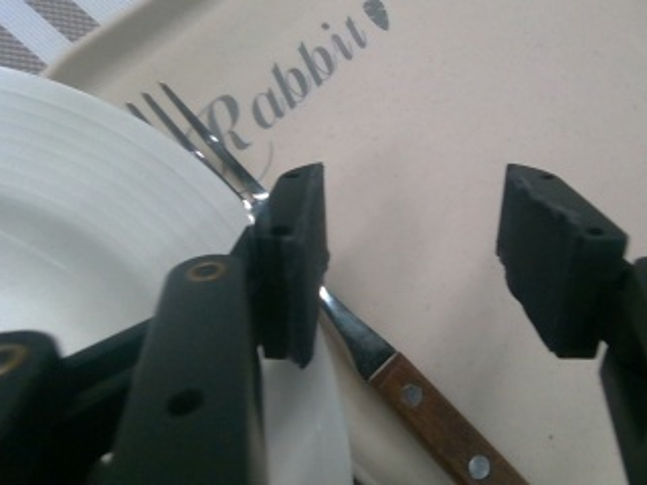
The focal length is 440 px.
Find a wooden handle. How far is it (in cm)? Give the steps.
Position in the image: (468, 457)
Edges: (429, 450), (461, 417)
Span in the image = sqrt((461 - 429)**2 + (450 - 417)**2) = 46 px
Physical span ~ 1.3 cm
Depth = focal length * physical span / span in the image = 440 * 1.3 / 46 = 12.4 cm
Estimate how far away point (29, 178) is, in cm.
11.0
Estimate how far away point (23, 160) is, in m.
0.109
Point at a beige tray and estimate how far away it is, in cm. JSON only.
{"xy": [643, 95], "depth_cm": 17.7}
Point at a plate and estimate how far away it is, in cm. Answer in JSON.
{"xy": [91, 207], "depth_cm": 11.1}
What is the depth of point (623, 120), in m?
0.172
